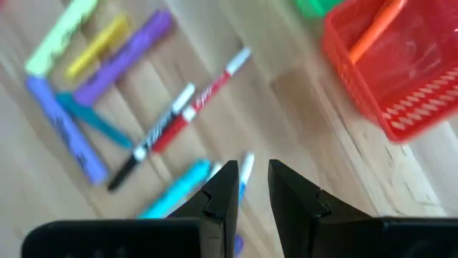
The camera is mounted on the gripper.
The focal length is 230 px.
Physically, the purple marker at pixel (156, 27) is about 12.2cm in length.
In this image, the depth of the purple marker at pixel (156, 27) is roughly 21.5cm.
